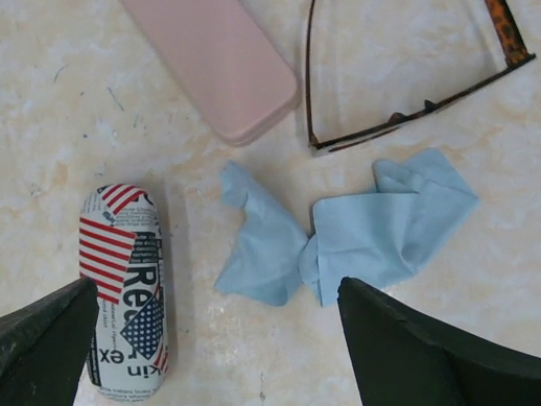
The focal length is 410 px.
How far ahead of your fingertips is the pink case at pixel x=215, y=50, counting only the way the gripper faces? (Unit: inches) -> 8.1 inches
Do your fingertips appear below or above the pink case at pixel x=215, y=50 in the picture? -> Below
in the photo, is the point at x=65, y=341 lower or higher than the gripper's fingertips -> Lower
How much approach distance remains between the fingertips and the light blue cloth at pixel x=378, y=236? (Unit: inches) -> 4.0 inches
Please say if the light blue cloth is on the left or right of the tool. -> Right
